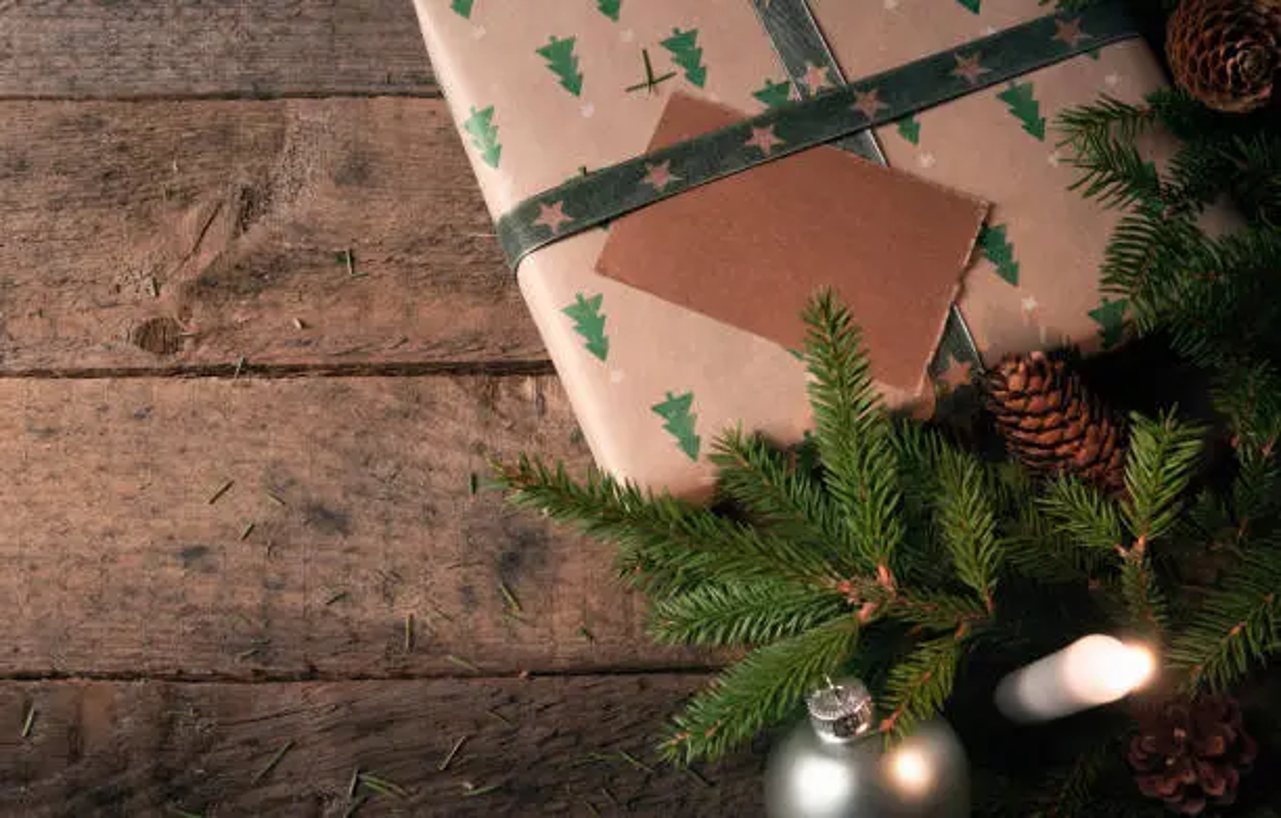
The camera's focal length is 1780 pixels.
Operator: What's the grasp width for the pine cone at (x=1055, y=421) (inches)? Roughly is fine. Tell me briefly.
Robot: The pine cone at (x=1055, y=421) has a width of 1 inch.
Operator: Would the lit candle at (x=1074, y=678) make it through a 2 inches-wide passage? Reply YES or NO.
Robot: YES
Operator: At what distance from the camera does the evergreen twig at (x=758, y=691) appear (inches)? Roughly is fine. Tell me briefly.
Robot: The evergreen twig at (x=758, y=691) sits 19 inches from the camera.
Operator: Between the blank cardboard gift tag at (x=802, y=245) and the evergreen twig at (x=758, y=691), how far is it (inches)? Roughly is fine. Answer in a sentence.
Robot: Going straight from the evergreen twig at (x=758, y=691) to the blank cardboard gift tag at (x=802, y=245) covers 6 inches.
